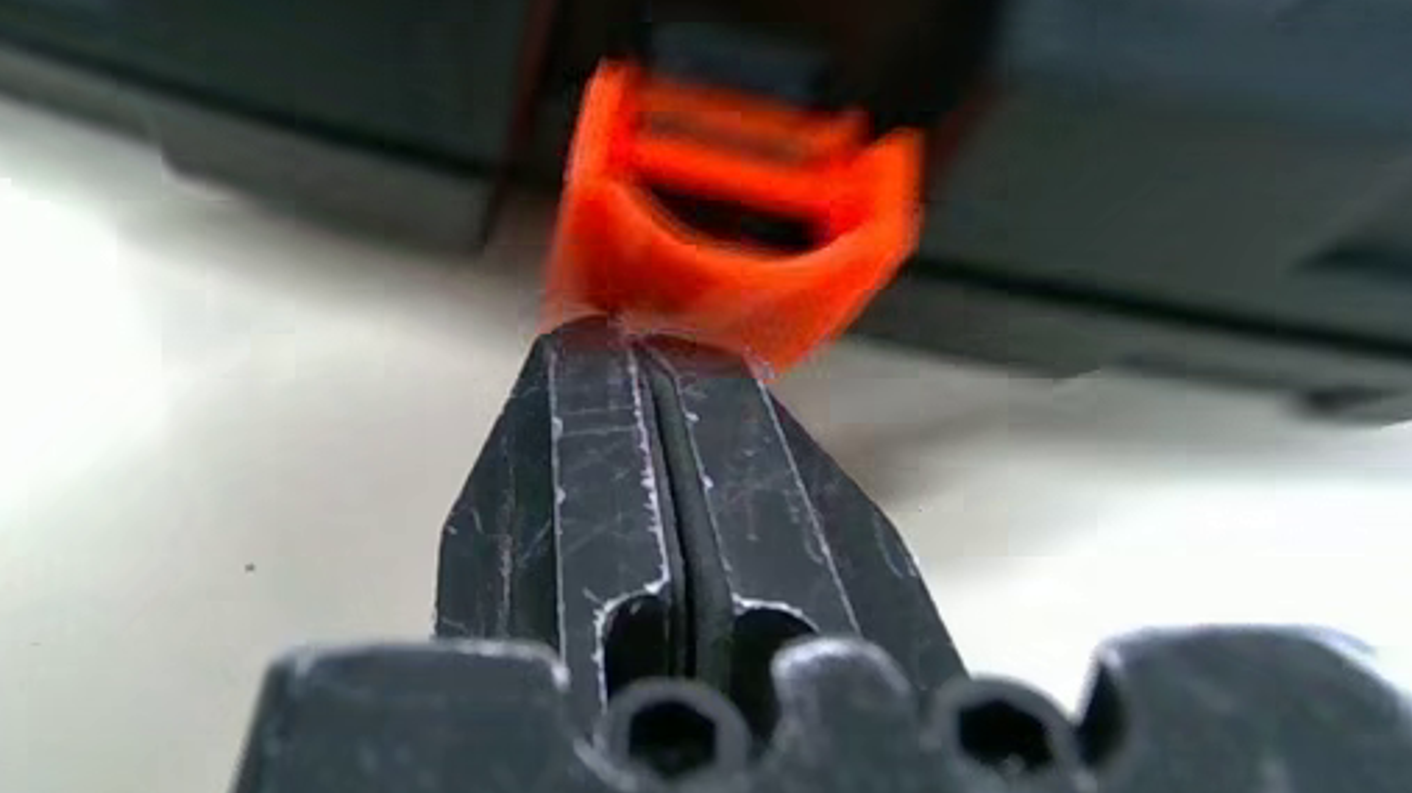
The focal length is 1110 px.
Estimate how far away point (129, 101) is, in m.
0.11
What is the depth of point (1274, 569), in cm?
11.9
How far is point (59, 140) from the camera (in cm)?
12.2
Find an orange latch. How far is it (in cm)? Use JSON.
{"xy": [658, 140], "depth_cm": 8.4}
